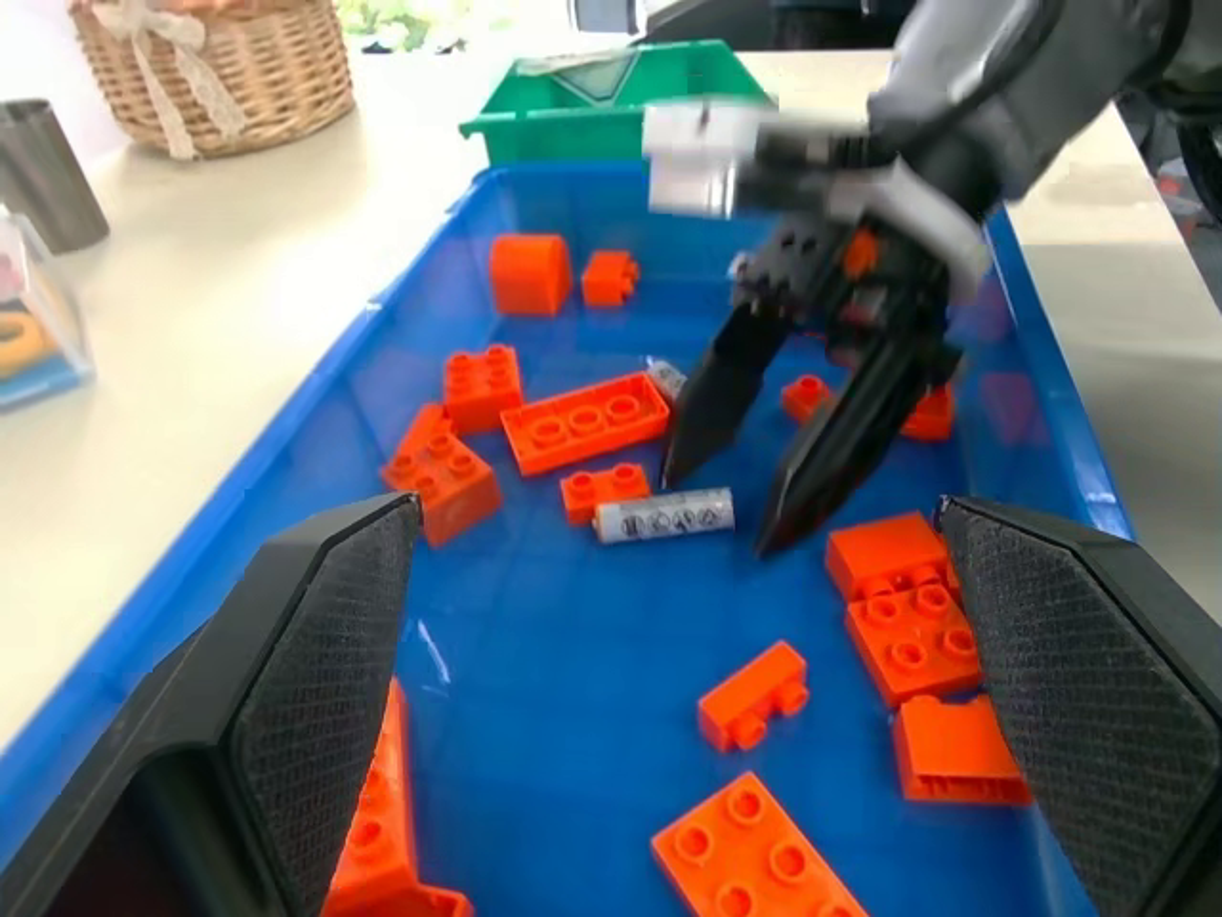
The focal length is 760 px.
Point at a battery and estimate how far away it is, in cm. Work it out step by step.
Location: (661, 516)
Endpoints: (593, 525), (731, 507)
Span in pixels = sqrt((731 - 593)**2 + (525 - 507)**2) = 139 px
True span ~ 4.5 cm
Depth = focal length * true span / span in pixels = 760 * 4.5 / 139 = 24.6 cm
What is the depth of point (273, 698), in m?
0.06
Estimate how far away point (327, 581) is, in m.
0.07
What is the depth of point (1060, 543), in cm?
7.7
